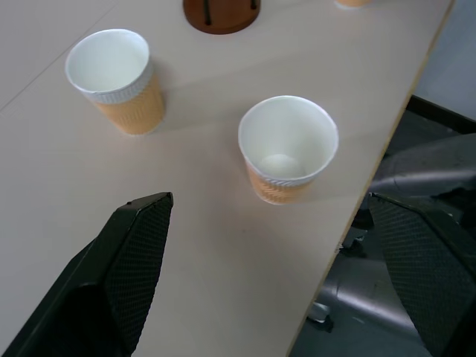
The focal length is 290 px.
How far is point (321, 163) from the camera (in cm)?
24.0
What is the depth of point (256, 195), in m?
0.298
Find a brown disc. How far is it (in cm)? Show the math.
Location: (230, 15)
Endpoints: (186, 17), (256, 17)
Size in pixels = 256 − 186 = 70 px
Physical size ≈ 9.5 cm
Distance = focal length × physical size / size in pixels = 290 × 9.5 / 70 = 39.4 cm
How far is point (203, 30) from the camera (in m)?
0.383
